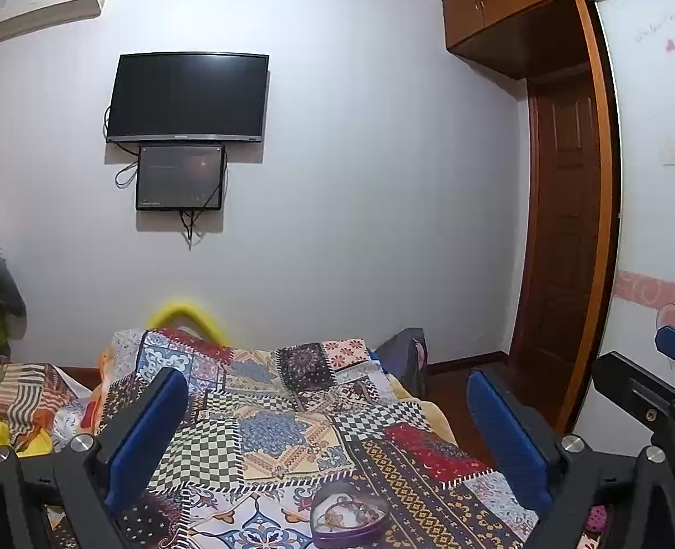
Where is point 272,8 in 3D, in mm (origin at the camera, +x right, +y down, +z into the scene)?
(-330, -1389, 1362)

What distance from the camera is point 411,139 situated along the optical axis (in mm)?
1737

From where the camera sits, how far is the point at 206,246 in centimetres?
149.1

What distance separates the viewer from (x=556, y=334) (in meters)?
1.771

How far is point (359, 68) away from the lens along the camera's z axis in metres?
1.574

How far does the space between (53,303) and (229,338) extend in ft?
3.127

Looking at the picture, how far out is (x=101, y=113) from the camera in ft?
3.922

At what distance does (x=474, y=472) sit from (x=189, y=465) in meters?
0.437

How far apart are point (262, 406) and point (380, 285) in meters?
1.200

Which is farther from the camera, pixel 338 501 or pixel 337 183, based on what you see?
pixel 337 183

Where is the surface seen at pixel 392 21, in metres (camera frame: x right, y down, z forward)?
(0.333, -1.473, 1.579)

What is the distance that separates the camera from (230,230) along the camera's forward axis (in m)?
1.518

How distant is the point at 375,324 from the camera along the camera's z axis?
1.856 metres

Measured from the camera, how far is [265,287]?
1.619 metres

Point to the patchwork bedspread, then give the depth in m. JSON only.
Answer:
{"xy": [271, 434], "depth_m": 0.523}

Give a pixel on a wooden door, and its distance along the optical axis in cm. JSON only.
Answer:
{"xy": [566, 250], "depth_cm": 172.2}

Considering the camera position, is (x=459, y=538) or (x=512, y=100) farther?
(x=512, y=100)

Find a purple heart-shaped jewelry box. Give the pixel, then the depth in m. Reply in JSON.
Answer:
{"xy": [347, 515], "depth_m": 0.347}

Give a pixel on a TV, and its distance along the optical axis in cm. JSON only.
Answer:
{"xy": [186, 97], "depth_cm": 126.8}

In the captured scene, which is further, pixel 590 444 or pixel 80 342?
pixel 80 342

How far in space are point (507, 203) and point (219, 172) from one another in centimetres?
176.8
